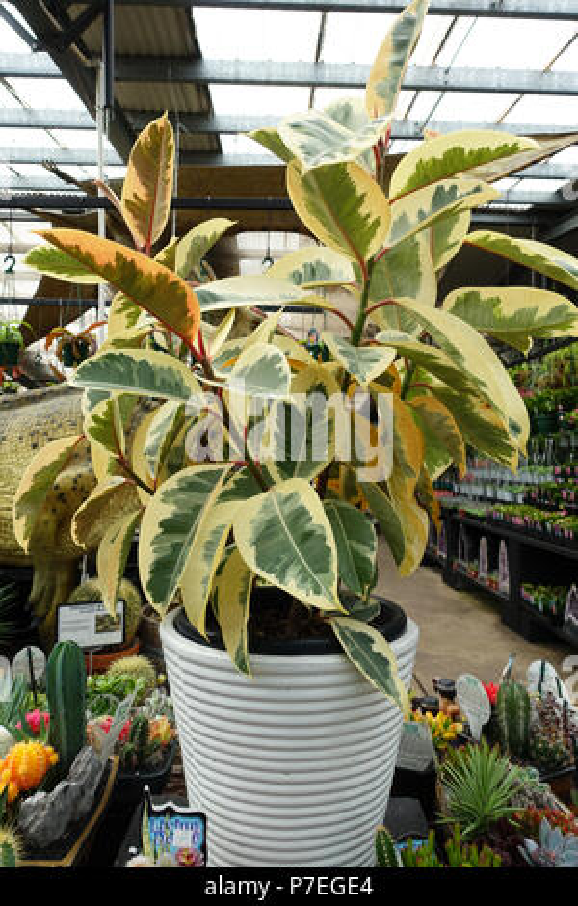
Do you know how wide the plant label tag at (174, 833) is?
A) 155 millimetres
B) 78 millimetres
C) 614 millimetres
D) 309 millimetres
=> B)
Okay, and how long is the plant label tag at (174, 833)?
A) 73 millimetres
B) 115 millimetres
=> B)
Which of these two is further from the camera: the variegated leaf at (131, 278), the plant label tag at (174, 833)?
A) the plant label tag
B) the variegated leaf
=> A)
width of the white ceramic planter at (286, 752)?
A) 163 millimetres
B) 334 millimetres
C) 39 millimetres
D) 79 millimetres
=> B)
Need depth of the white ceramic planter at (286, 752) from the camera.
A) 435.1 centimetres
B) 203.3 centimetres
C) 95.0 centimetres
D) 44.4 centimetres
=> C)
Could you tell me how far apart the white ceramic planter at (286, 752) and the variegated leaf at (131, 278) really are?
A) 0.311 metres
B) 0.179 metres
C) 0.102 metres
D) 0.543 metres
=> D)
